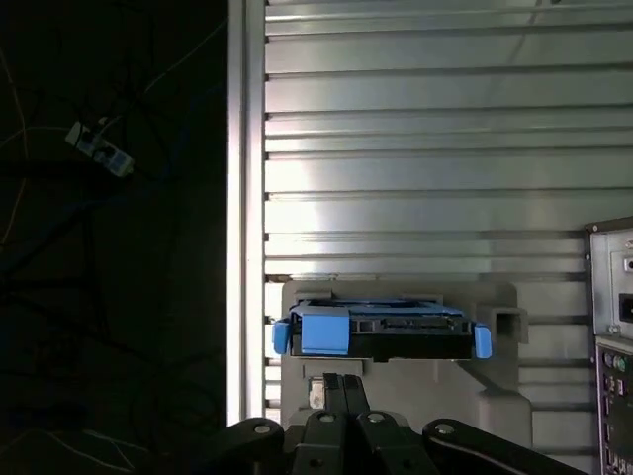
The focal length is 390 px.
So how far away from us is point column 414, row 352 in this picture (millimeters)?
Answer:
215
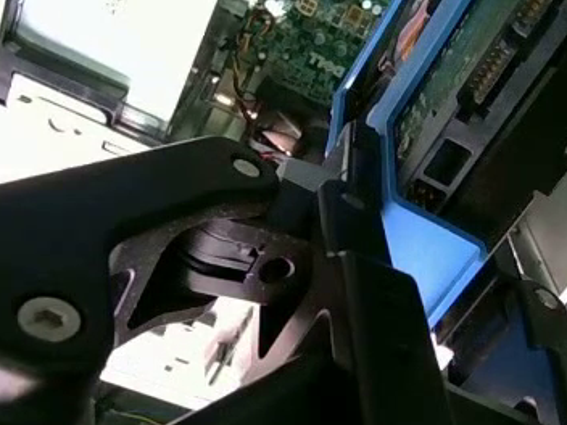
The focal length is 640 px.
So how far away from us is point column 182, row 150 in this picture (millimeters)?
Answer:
108
